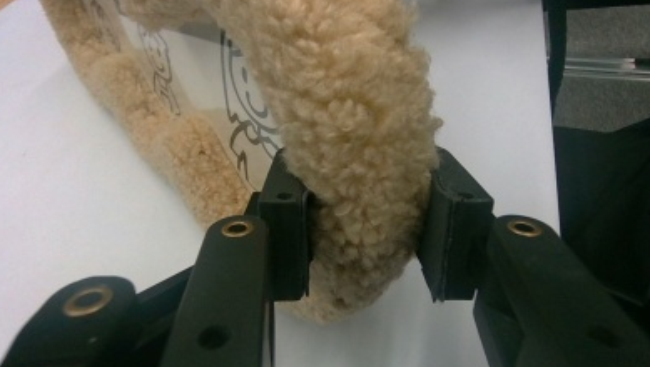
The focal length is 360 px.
i need the depth for the surface at (0, 337)
[centimetres] Tell me briefly.
Answer: Looks like 15.9 cm.
in the picture how much farther away the surface at (380, 354) is than the surface at (313, 12)
[centimetres] Tell me briefly.
Answer: Estimated 5.4 cm.
Where along the depth axis is the surface at (403, 135), counting from the camera in centimetres? Tell me briefly.
Answer: Estimated at 8.4 cm.
What's the distance from my viewpoint to the surface at (323, 155) in centimetres? Tell me briefly.
Answer: Close to 8.2 cm.
